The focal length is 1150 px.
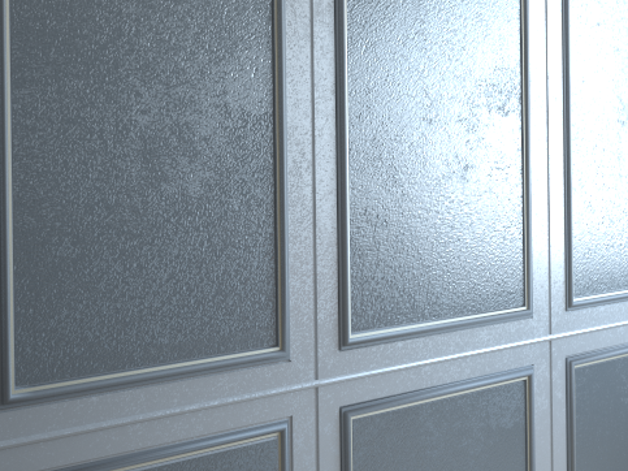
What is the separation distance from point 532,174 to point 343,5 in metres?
0.97

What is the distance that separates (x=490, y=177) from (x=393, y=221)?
0.45 m

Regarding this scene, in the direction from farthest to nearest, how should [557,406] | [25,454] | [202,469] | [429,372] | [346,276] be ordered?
[557,406] → [429,372] → [346,276] → [202,469] → [25,454]

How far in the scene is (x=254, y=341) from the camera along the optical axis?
10.0ft

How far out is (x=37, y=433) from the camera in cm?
267

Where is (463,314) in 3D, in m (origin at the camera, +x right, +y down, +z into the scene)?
(0.46, 0.24, 3.57)

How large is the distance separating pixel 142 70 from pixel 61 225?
423 millimetres

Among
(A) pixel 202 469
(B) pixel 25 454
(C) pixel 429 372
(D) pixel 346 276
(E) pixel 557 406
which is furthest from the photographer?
(E) pixel 557 406

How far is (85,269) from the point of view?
272cm

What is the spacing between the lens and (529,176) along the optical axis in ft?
12.3

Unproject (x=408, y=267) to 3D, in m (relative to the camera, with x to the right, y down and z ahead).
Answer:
(0.28, 0.09, 3.41)

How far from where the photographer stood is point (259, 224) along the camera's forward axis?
9.99ft

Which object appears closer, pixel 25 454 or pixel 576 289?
pixel 25 454

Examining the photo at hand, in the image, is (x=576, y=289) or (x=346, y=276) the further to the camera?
(x=576, y=289)

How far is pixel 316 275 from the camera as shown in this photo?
10.4 ft

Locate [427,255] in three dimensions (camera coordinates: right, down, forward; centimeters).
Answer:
(34, 6, 346)

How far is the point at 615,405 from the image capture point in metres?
4.12

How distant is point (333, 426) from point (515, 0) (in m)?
1.48

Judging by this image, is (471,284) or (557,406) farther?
(557,406)

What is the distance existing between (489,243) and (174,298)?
1180 mm

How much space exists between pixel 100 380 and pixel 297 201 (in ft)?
2.38

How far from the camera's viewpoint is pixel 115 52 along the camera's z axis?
274 cm

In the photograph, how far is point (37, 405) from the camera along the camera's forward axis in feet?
8.75
